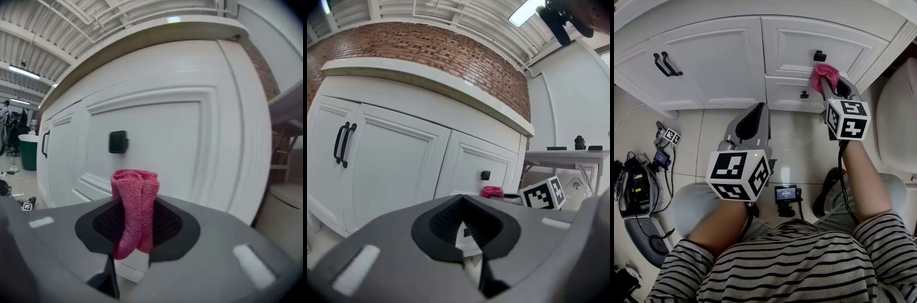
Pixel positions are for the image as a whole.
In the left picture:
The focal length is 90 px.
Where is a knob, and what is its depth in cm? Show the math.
Location: (117, 141)
Endpoints: (118, 131), (118, 153)
Size in pixels = 153 - 131 = 22 px
Physical size ~ 3.1 cm
Distance from the camera = focal length * physical size / size in pixels = 90 * 3.1 / 22 = 12.7 cm
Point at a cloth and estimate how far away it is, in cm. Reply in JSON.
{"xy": [134, 206], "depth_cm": 8.0}
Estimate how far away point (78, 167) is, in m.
0.19
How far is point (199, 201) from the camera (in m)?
0.09
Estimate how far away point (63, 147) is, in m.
0.23
